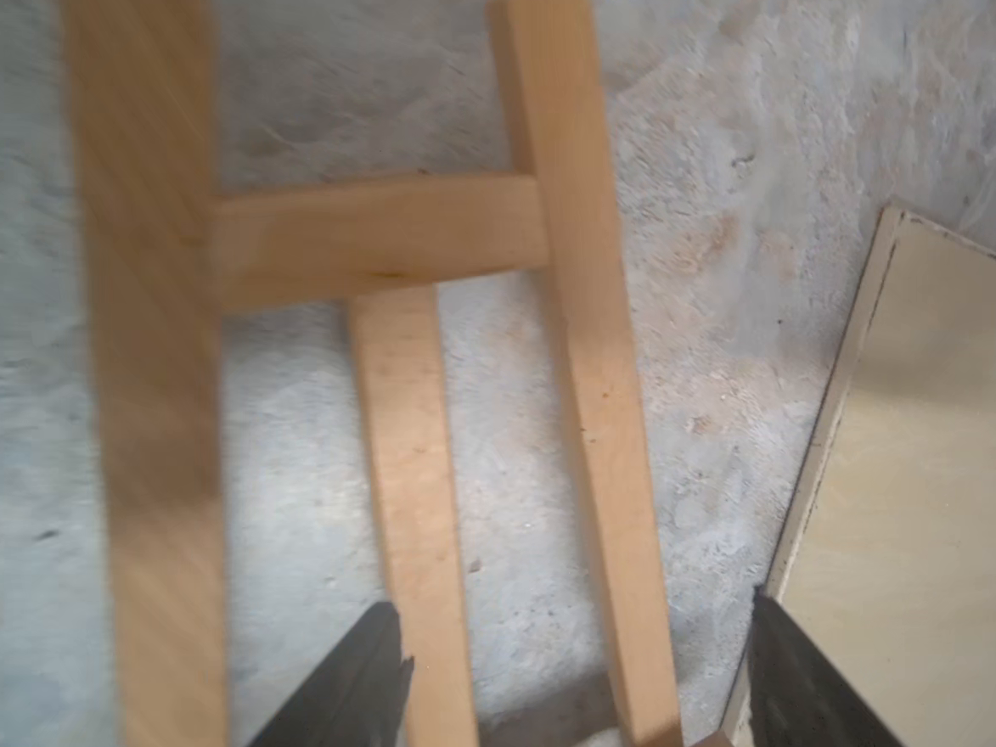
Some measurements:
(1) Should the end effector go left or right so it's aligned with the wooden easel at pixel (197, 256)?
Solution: left
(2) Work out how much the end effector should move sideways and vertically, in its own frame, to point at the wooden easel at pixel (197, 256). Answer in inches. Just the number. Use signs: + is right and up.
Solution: [-2.5, 2.0]
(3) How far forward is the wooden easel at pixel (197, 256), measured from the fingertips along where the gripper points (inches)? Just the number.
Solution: 1.0
